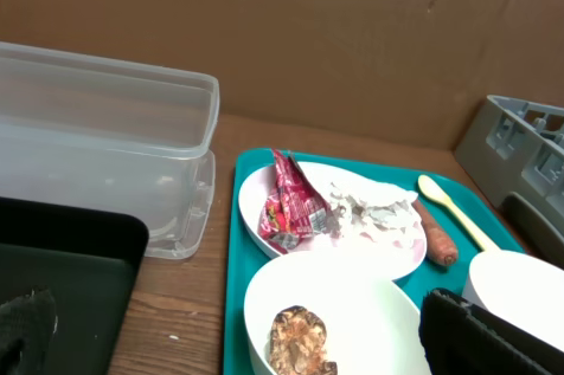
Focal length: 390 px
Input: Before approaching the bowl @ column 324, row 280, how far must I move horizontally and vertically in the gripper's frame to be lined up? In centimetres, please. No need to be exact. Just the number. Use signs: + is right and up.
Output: +6, -13
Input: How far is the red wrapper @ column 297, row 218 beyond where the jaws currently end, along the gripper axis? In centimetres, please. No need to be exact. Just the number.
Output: 23
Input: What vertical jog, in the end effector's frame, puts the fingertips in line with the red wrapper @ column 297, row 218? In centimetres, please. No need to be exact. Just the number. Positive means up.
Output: -13
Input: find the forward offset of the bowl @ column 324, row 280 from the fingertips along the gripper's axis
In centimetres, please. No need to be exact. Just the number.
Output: 15
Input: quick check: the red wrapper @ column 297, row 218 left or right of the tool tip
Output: right
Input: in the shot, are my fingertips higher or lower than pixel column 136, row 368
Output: higher
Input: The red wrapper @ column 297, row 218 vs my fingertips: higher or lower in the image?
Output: higher
